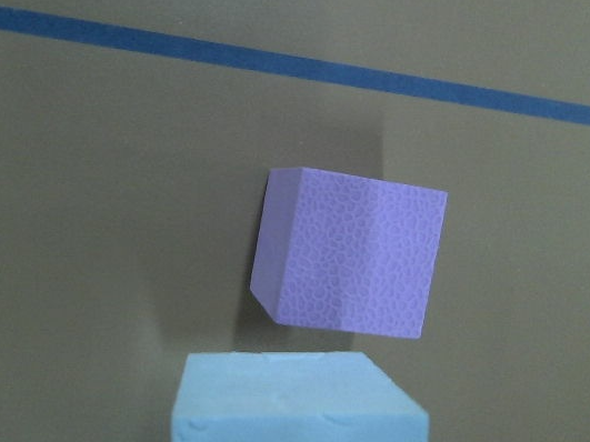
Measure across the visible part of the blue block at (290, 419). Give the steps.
Actual size ≈ 6.0 cm
Edges: (172, 419), (428, 419)
Apparent size = 428 - 172 = 256 px
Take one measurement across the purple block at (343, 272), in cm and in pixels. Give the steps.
Actual size ≈ 5.9 cm
Edges: (334, 329), (359, 176)
Apparent size = √((359 - 334)² + (329 - 176)²) = 155 px
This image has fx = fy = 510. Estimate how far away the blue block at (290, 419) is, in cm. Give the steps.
Distance from the camera = focal length × actual size / apparent size = 510 × 6.0 / 256 = 12.0 cm
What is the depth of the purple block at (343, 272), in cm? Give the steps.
Distance from the camera = focal length × actual size / apparent size = 510 × 5.9 / 155 = 19.4 cm
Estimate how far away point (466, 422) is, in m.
0.284
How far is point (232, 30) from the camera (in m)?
0.240
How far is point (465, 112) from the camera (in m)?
0.264
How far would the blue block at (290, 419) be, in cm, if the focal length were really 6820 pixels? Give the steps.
Distance from the camera = focal length × actual size / apparent size = 6820 × 6.0 / 256 = 159.8 cm
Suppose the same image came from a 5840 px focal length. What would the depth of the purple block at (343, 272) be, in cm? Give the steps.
Distance from the camera = focal length × actual size / apparent size = 5840 × 5.9 / 155 = 222.3 cm
